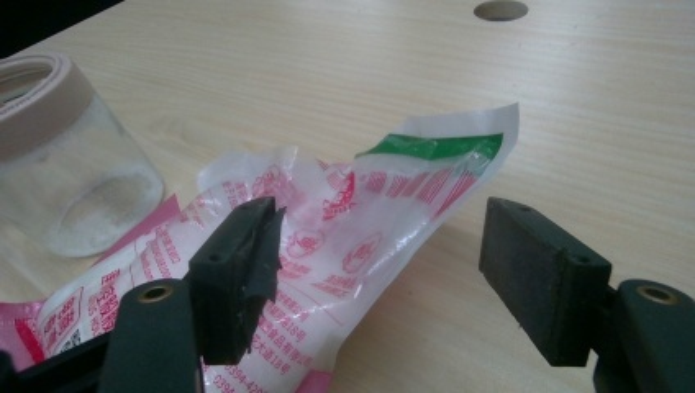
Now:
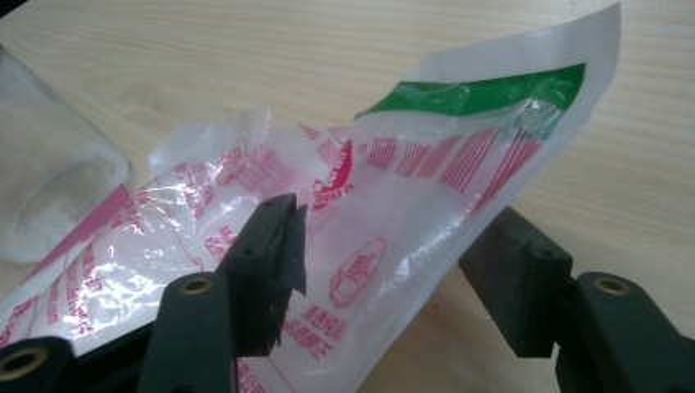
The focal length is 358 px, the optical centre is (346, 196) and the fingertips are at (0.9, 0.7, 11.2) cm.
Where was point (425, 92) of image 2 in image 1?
[407, 142]
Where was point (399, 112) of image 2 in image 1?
[388, 154]
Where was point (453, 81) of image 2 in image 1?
[426, 136]
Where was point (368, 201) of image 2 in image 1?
[367, 213]
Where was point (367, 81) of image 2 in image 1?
[363, 130]
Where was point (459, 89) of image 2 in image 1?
[430, 142]
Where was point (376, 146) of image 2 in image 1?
[372, 177]
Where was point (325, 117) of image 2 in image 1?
[329, 155]
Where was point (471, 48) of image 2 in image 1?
[438, 117]
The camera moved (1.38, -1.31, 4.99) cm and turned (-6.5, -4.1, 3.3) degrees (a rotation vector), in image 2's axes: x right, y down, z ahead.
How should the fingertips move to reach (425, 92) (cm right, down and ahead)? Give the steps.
Match in image 1: (407, 142)
Lens distortion: small
Without the rotation = (407, 142) rotated by (6.5, 4.1, -3.3) degrees = (431, 94)
Shift in x = 431 - 425 = 6 px, too small to triangulate
Estimated depth: about 12.6 cm
Right of the camera = (x - centre x) * depth / focal length = (425 - 346) * 12.6 / 358 = 2.8 cm
Down from the camera = (y - centre y) * depth / focal length = (92 - 196) * 12.6 / 358 = -3.7 cm
From the fingertips = (right, down, depth) - fingertips = (2.8, -3.7, 12.6) - (0.9, 0.7, 11.2) = (1.9, -4.4, 1.4) cm
Would the fingertips close on that exact spot? no
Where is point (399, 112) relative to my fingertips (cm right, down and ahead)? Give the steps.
Match in image 1: (388, 154)
Lens distortion: small
Without the rotation = (388, 154) rotated by (6.5, 4.1, -3.3) degrees = (412, 108)
Shift in x = 412 - 399 = 13 px
Pixels from centre = 412 - 346 = 66 px
Depth = (focal length * move right - pixels from centre * move ahead) / shift = (358 * 1.38 - 66 * 4.99) / 13 = (494.04 - 329.34) / 13 = 164.7 / 13 = 12.7 cm
Right of the camera = (x - centre x) * depth / focal length = (399 - 346) * 12.7 / 358 = 1.9 cm
Down from the camera = (y - centre y) * depth / focal length = (112 - 196) * 12.7 / 358 = -3.0 cm
From the fingertips = (right, down, depth) - fingertips = (1.9, -3.0, 12.7) - (0.9, 0.7, 11.2) = (1.0, -3.7, 1.5) cm
Would the fingertips close on that exact spot? no
